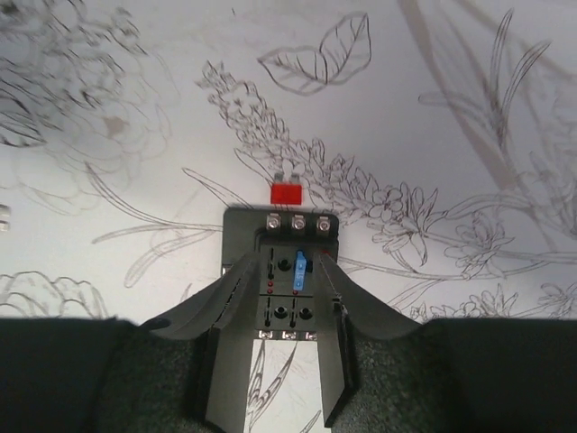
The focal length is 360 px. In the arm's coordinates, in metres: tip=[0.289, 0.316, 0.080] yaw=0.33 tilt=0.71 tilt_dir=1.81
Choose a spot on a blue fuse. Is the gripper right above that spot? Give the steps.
Blue fuse: pixel (301, 262)
Spot straight below the gripper: (273, 231)
Gap right in the picture ≈ 0.015 m
Gap up in the picture ≈ -0.015 m
Picture right, in the arm's axes = (cos(yaw), sin(yaw)) = (cos(0.33), sin(0.33)) = (0.946, 0.324)
Picture up, in the arm's axes = (-sin(yaw), cos(yaw)) = (-0.324, 0.946)
Move = gap right * picture right + gap up * picture up = 0.015 * (0.946, 0.324) + (-0.015) * (-0.324, 0.946) = (0.019, -0.009) m
Goal = tip + move = (0.289, 0.316) + (0.019, -0.009) = (0.308, 0.307) m
Distance to move = sqrt(0.019^2 + (-0.009)^2) = 0.021 m
Lined up (within 0.02 m)? 0.021 >= 0.02, so no
